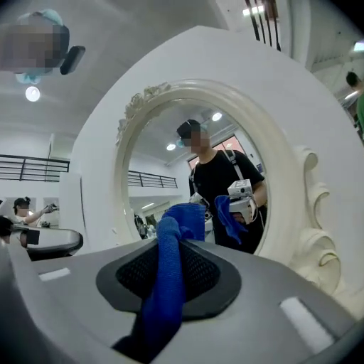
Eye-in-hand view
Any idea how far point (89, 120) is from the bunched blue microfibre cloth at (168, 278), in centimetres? 183.1 centimetres.
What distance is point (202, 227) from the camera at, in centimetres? 11.3 centimetres.
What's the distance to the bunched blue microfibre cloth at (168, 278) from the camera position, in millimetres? 69 millimetres.
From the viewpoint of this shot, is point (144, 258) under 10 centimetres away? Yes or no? Yes.
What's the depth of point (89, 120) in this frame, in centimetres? 104.7 centimetres.
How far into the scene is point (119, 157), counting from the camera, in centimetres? 38.4 centimetres.
